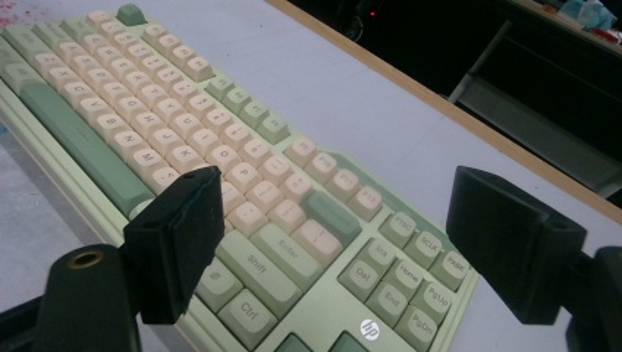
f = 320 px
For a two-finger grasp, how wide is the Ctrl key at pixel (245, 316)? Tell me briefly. 2.1 cm wide.
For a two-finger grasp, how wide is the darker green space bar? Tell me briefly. 1.7 cm wide.
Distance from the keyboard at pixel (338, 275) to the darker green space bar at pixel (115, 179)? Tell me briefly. Best guess: 13.2 cm.
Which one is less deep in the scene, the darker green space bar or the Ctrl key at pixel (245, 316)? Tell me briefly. The Ctrl key, I think.
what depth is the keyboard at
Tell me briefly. About 17.6 cm from the camera.
